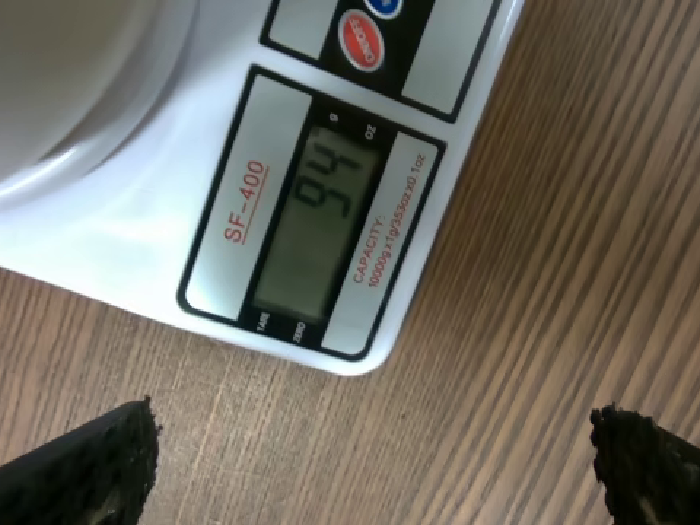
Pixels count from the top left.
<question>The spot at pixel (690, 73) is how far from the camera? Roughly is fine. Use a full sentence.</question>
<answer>In camera coordinates, the spot at pixel (690, 73) has a depth of 14 cm.</answer>
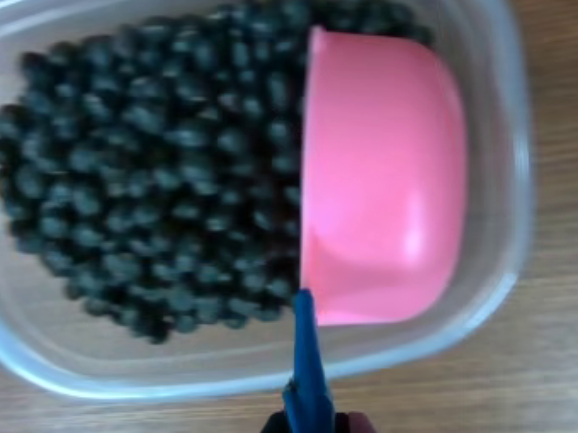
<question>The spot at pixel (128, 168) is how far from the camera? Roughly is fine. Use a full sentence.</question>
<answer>In camera coordinates, the spot at pixel (128, 168) has a depth of 16 cm.</answer>
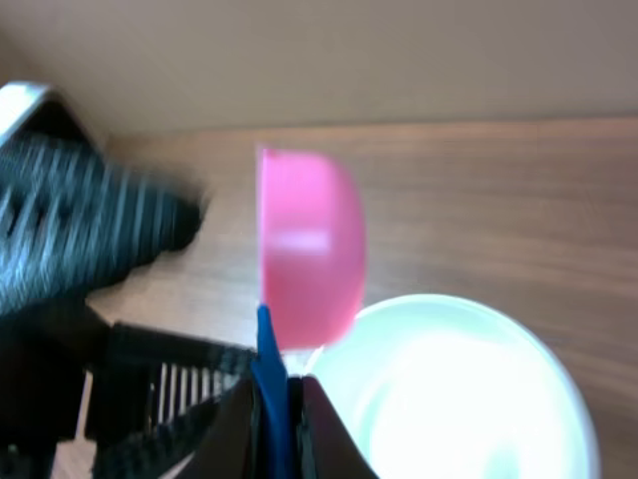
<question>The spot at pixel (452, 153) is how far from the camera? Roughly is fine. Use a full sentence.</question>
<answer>In camera coordinates, the spot at pixel (452, 153) has a depth of 48 cm.</answer>
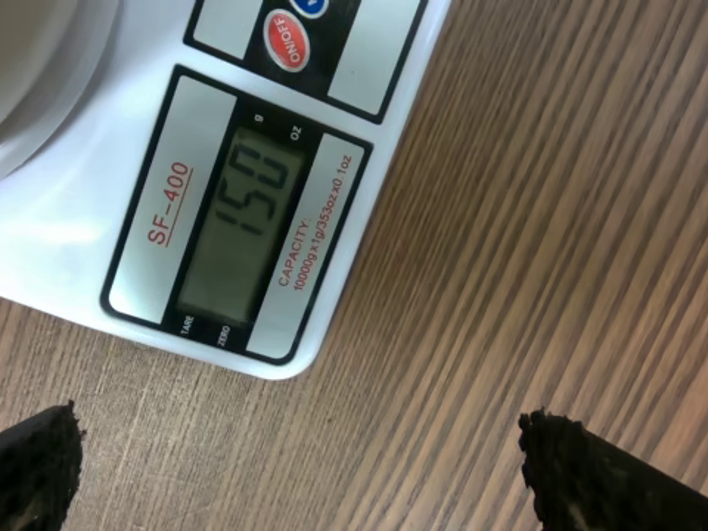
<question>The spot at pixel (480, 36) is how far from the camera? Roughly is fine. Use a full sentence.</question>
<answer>In camera coordinates, the spot at pixel (480, 36) has a depth of 15 cm.</answer>
